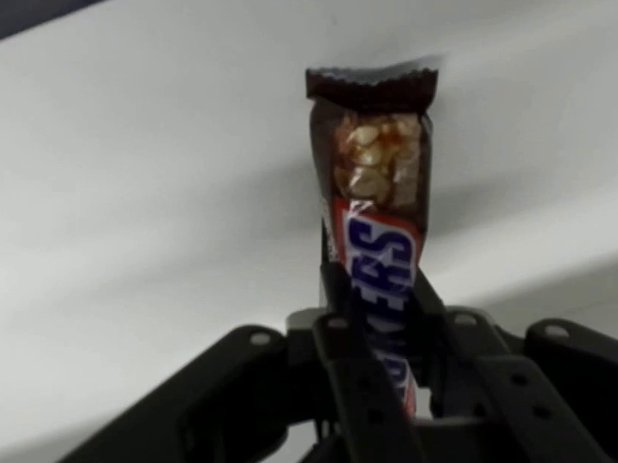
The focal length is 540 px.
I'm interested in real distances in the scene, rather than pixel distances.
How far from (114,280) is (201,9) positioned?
113 millimetres

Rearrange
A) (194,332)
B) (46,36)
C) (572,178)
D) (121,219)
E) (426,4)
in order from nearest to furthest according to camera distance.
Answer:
(46,36)
(426,4)
(121,219)
(572,178)
(194,332)

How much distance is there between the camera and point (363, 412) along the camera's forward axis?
0.291 ft

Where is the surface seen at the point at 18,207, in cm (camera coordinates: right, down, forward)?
(-8.3, -0.7, 15.0)

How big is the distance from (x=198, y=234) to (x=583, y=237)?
20.1cm

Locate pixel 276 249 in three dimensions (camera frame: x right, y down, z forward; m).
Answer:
(-0.013, 0.007, 0.209)

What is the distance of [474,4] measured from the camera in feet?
0.453

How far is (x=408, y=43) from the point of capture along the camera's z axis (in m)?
0.143

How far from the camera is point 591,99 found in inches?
7.33

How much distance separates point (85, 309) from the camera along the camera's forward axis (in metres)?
0.206

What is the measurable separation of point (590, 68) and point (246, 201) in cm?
11.3

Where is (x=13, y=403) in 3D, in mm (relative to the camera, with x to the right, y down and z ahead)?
(-148, 86, 261)

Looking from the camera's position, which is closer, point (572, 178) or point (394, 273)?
point (394, 273)

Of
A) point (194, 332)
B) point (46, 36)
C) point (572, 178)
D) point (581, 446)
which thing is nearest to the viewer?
point (581, 446)

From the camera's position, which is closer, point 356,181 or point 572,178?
point 356,181

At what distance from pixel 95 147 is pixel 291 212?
7.3cm

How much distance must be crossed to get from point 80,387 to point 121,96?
189mm

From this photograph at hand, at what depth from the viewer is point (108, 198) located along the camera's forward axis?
158 mm

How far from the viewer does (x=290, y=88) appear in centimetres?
14.3

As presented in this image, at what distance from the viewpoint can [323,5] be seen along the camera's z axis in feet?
0.412

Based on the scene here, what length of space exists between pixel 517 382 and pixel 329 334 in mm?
39

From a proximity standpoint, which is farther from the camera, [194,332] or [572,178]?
[194,332]

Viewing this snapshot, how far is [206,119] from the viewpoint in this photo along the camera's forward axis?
0.144 metres
